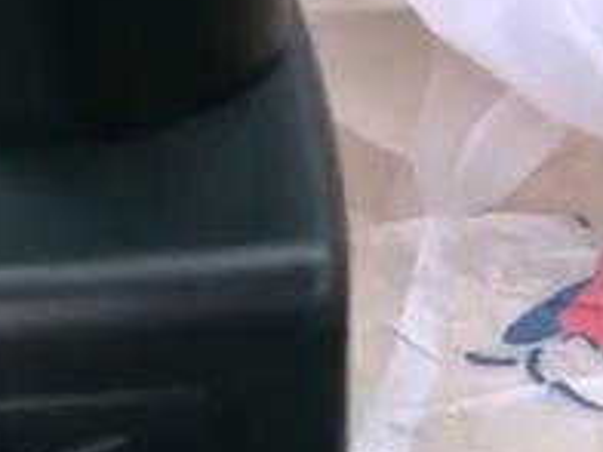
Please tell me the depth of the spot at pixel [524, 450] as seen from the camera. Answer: About 7.2 inches.
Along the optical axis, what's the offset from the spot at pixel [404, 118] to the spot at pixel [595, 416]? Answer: About -2.2 inches.
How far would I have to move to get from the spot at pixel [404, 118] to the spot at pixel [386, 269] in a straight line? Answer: About 1.7 inches.
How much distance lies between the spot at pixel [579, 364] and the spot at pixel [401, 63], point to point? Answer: About 3.2 inches.
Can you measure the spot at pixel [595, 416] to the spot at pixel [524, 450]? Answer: About 0.6 inches.
